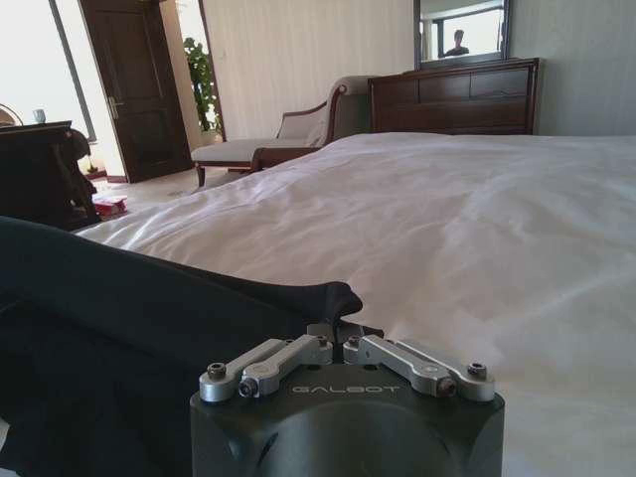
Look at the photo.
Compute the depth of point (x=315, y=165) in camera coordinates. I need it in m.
Point (x=315, y=165) sits about 1.066 metres away.
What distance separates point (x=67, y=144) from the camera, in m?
3.059 metres.
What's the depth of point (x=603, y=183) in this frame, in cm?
61.6 centimetres or so.
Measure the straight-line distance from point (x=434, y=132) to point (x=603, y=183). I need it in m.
roughly 2.388 metres
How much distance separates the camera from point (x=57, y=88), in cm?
The camera is 461.6 centimetres from point (x=57, y=88).
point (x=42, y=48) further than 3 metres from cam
yes
